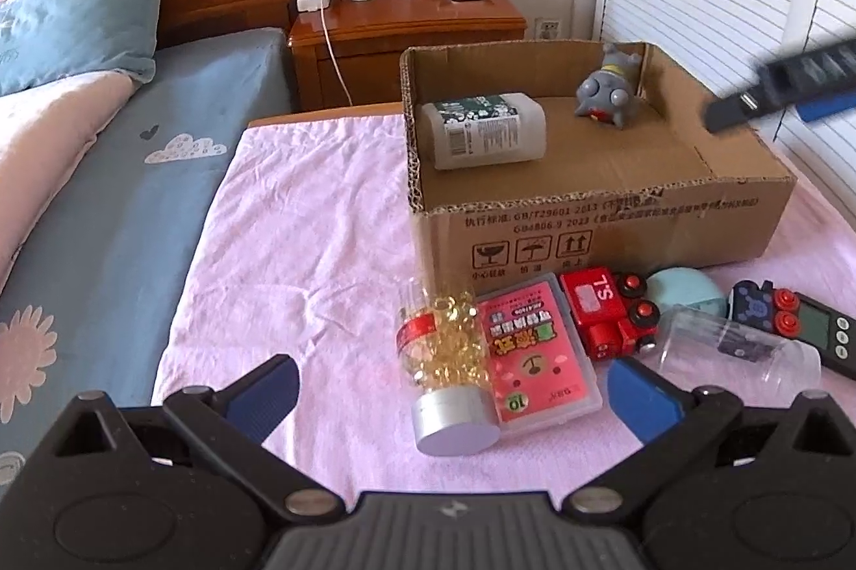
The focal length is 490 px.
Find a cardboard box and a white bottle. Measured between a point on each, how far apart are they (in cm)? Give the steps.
Cardboard box: at (655, 194), depth ≈ 25.1 cm
White bottle: at (504, 126), depth ≈ 33.9 cm
Gap in the image plane ≈ 9.4 cm
Depth gap = 33.9 - 25.1 = 8.8 cm
Straight-line distance = sqrt(gap in the image plane^2 + depth gap^2) = sqrt(9.4^2 + 8.8^2) = 12.9 cm
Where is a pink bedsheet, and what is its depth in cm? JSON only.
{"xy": [302, 261], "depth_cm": 32.5}
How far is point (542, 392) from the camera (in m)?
0.232
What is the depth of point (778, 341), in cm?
21.1
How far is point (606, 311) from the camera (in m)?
0.256
